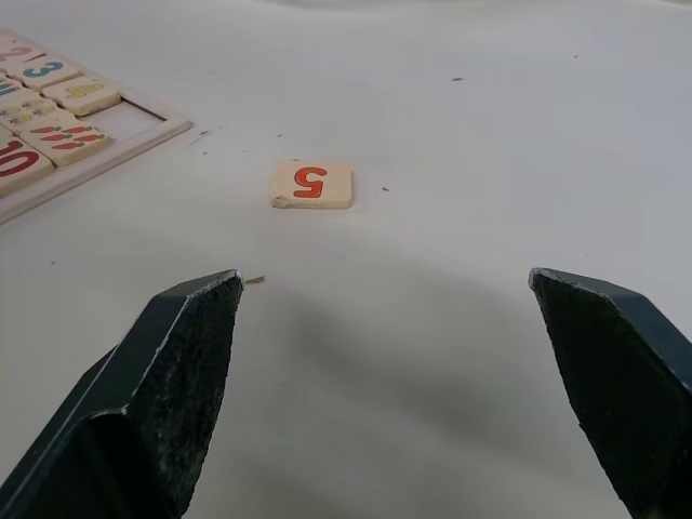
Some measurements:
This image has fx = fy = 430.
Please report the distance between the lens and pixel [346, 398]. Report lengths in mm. roughly 119 mm
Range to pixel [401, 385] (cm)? roughly 12.2 cm
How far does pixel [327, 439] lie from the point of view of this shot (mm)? roughly 110 mm
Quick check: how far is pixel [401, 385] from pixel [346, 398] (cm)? roughly 1.6 cm
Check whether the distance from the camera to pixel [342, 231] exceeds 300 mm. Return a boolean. false
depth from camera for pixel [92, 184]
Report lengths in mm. roughly 186 mm
